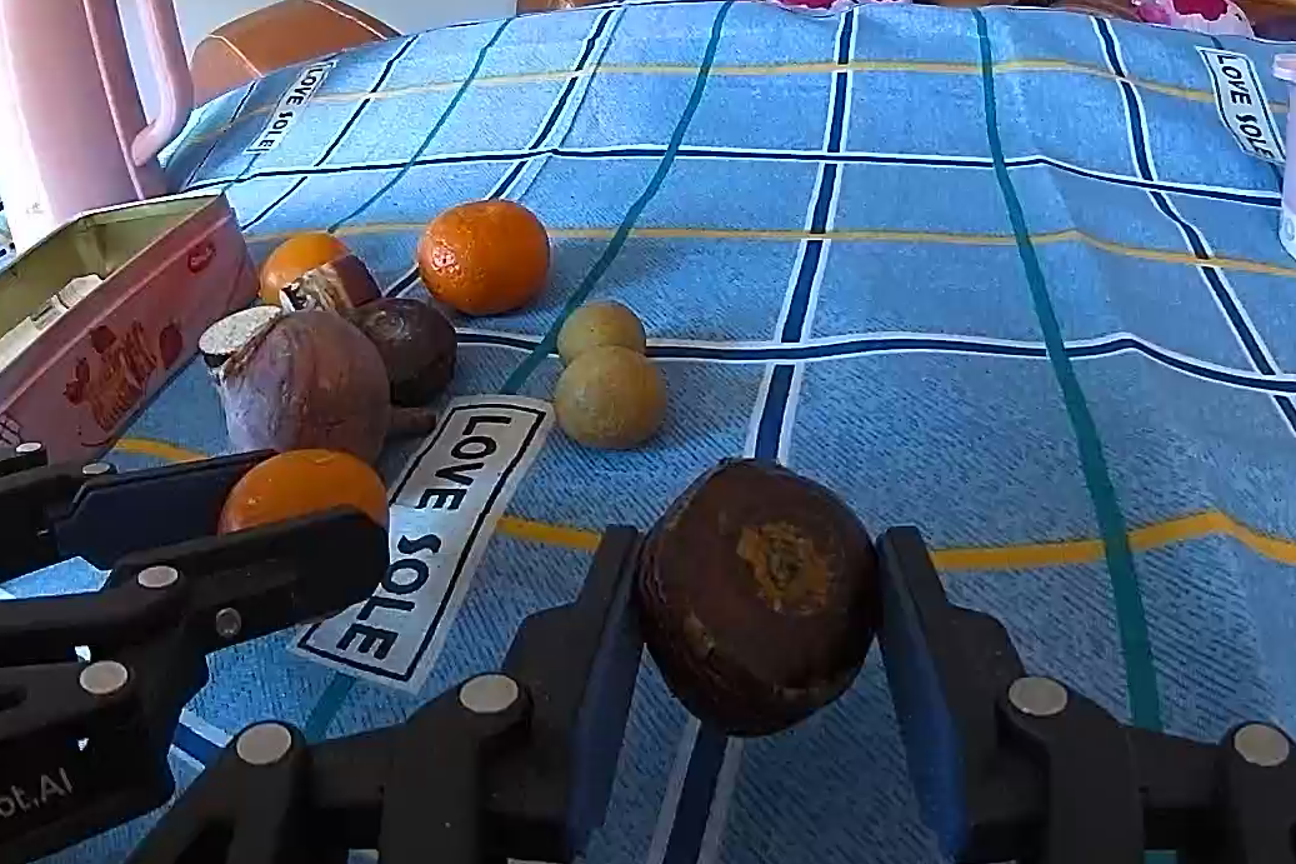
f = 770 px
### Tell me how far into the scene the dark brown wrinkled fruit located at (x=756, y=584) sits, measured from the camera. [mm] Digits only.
100

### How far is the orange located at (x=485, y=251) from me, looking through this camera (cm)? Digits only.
24.2

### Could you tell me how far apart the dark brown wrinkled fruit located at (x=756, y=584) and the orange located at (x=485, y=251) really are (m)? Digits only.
0.180

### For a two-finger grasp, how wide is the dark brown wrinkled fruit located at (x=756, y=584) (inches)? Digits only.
1.4

